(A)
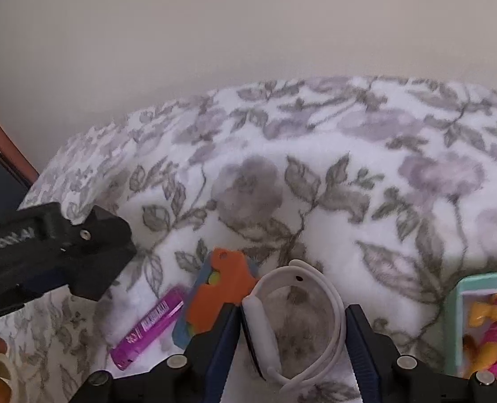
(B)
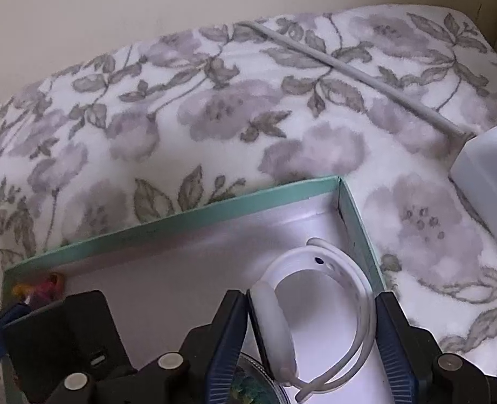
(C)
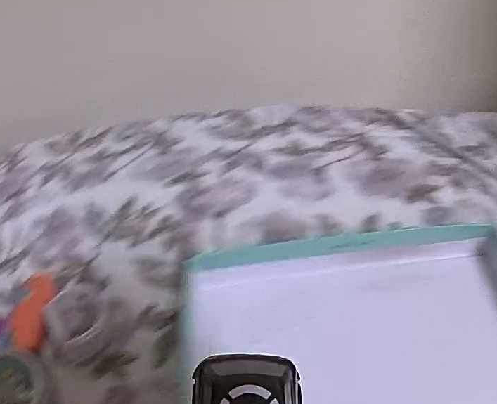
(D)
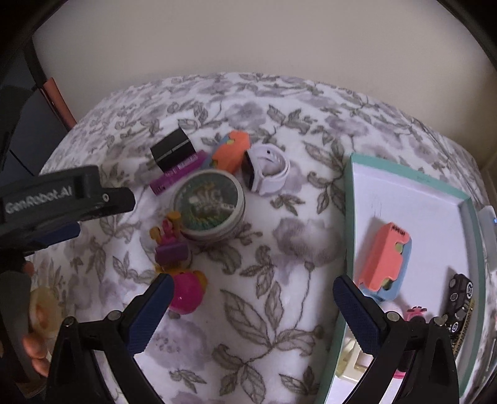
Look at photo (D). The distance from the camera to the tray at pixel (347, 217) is 16 cm.
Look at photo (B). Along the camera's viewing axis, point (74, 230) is 22 cm out.
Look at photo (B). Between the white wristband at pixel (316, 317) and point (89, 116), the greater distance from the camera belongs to point (89, 116).
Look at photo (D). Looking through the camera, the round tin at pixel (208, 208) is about 16 cm away.
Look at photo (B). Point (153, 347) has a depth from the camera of 17 cm.
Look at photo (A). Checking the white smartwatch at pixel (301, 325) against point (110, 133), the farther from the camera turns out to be point (110, 133).
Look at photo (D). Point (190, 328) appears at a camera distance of 14 cm.
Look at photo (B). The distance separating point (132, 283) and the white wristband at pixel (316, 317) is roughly 11 cm.
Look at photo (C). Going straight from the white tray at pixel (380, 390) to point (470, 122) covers 35 cm.
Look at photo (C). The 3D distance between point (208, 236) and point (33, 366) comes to 17 cm.
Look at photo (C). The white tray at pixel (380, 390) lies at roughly 23 cm from the camera.
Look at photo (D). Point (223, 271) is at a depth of 17 cm.
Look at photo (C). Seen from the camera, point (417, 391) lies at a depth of 23 cm.
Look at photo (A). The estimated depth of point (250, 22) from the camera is 30 cm.
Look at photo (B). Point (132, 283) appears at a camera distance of 19 cm.
